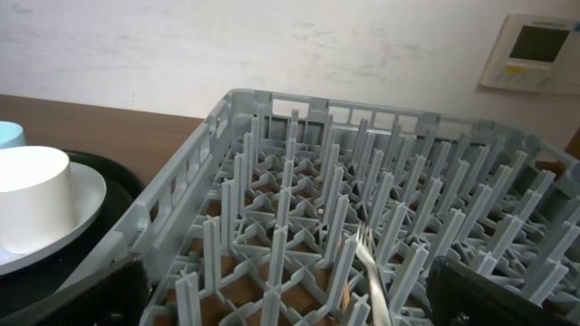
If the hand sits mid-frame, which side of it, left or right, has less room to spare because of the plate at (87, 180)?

left

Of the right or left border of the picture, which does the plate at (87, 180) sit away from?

right

